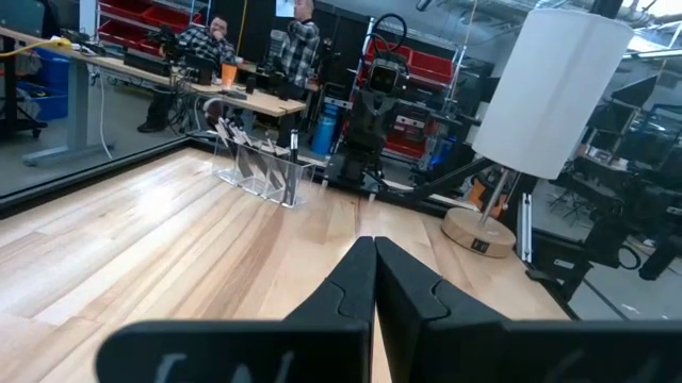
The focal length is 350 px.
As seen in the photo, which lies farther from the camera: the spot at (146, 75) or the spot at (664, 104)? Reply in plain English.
The spot at (664, 104) is the farther one.
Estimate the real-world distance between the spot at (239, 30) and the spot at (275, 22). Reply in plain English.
Roughly 0.45 m.
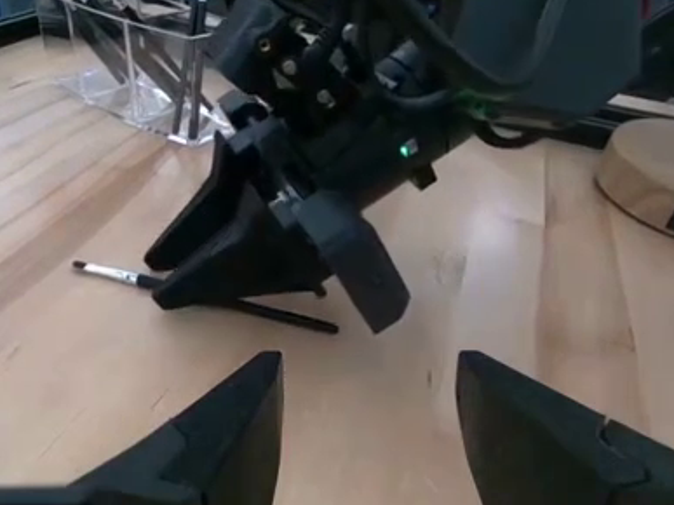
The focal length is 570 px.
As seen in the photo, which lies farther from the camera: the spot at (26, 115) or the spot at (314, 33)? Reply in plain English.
The spot at (26, 115) is the farther one.
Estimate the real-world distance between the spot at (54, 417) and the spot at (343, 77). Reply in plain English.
Roughly 0.17 m.
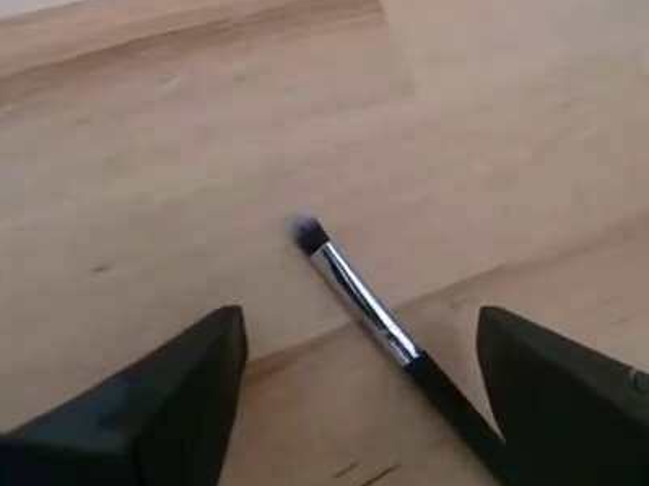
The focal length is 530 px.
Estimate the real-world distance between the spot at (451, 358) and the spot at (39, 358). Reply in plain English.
Roughly 0.08 m.
